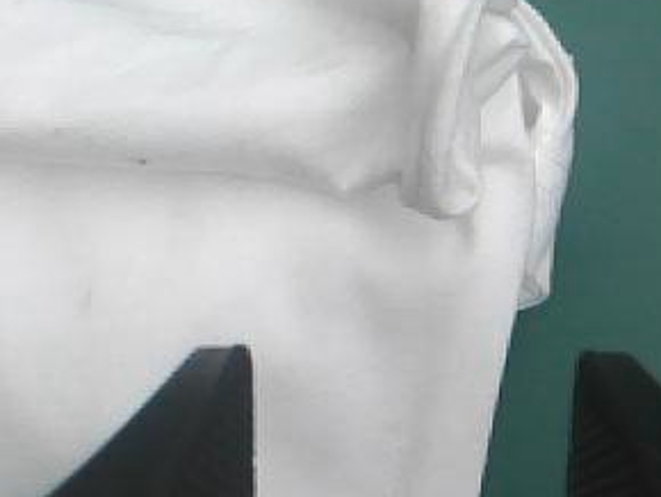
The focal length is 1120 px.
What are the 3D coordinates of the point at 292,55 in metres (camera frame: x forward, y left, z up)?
(0.250, 0.009, 0.043)

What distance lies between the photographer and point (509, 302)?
10.03 inches

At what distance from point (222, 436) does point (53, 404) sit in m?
0.178

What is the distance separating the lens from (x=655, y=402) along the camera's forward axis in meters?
0.105

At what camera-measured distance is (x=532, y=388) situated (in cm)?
26.8

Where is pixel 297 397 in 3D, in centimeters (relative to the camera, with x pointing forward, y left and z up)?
(26.9, 0.8, -3.5)

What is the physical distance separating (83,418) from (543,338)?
0.109 meters

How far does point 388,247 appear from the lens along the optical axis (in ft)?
0.865

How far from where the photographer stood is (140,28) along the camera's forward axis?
0.848 feet

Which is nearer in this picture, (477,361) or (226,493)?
(226,493)

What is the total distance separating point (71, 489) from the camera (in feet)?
0.303

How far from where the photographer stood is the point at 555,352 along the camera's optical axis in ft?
0.874

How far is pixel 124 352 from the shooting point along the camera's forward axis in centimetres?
27.1

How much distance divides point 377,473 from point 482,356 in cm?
3.7

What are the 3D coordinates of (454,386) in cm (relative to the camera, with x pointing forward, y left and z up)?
(26.6, -2.9, -3.2)

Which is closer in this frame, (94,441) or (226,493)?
(226,493)

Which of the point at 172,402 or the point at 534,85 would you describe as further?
the point at 534,85

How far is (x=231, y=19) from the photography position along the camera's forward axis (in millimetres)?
258

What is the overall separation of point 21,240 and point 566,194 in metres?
0.128

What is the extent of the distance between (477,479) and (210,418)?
172 millimetres

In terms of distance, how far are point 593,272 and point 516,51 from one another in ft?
0.190
